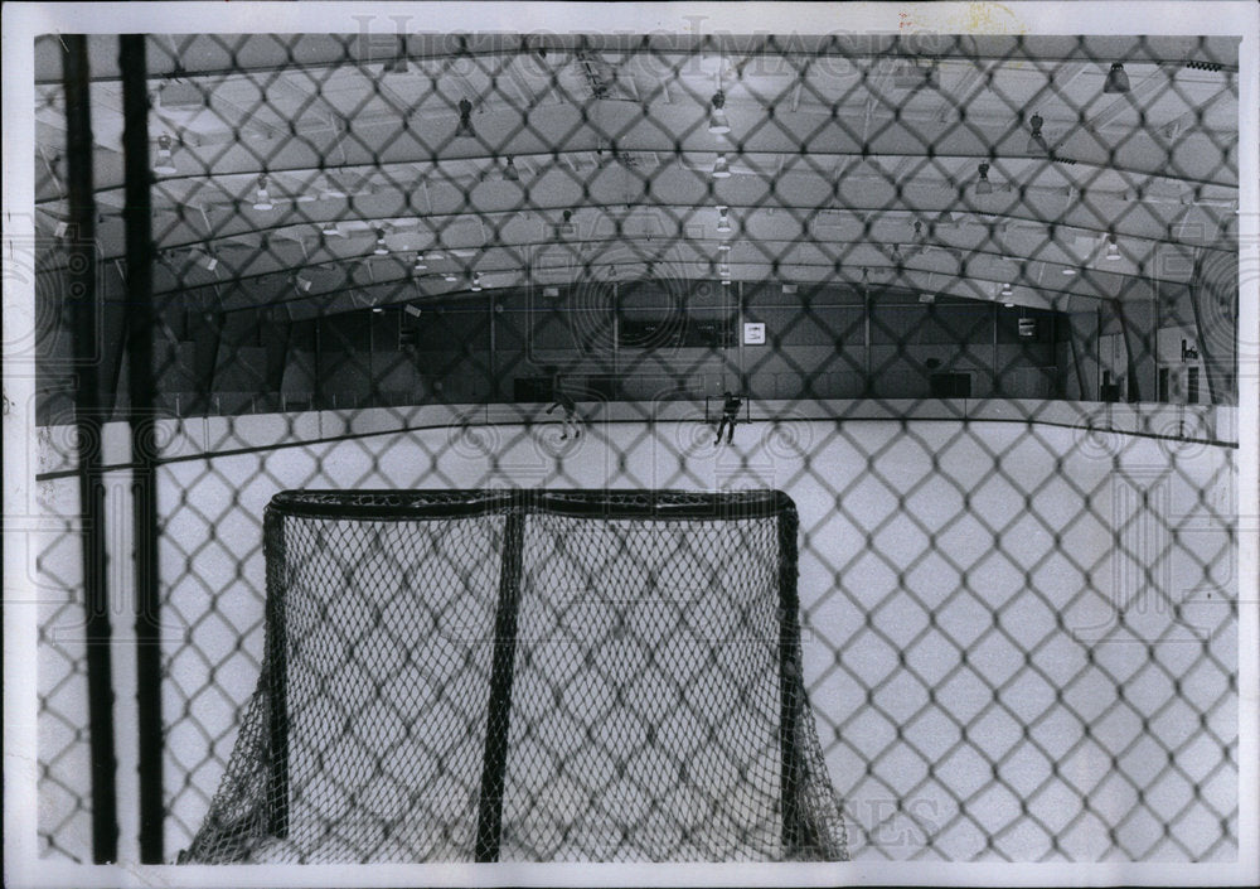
Range to the goal frame? Measure in m. -> 5.04
What's the overall length of the goal frame? Measure in m. -> 1.81
